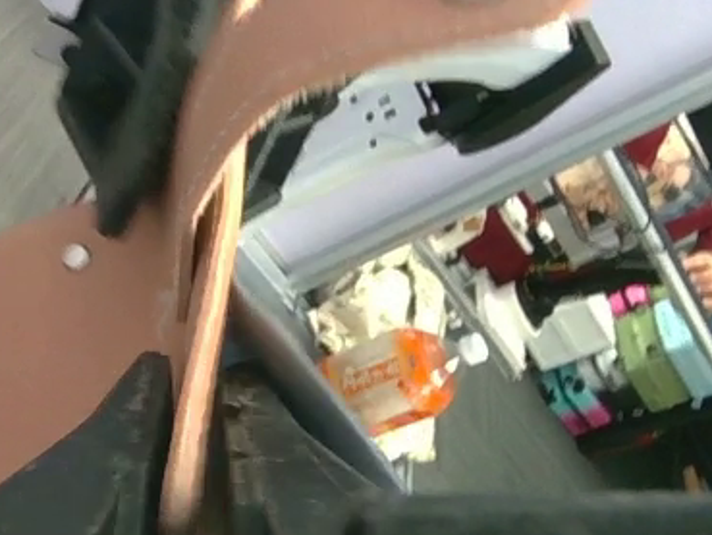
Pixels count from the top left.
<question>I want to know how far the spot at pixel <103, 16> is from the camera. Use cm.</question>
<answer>20.1 centimeters.</answer>
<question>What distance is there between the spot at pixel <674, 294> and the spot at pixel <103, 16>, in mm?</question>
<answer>1045 millimeters.</answer>
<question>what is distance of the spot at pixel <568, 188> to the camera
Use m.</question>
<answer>1.129 meters.</answer>
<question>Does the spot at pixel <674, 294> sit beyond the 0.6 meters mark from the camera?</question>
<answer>Yes.</answer>
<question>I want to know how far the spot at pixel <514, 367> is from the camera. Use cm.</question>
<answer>161.7 centimeters.</answer>
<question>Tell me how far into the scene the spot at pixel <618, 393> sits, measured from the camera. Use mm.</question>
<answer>5290 millimeters.</answer>
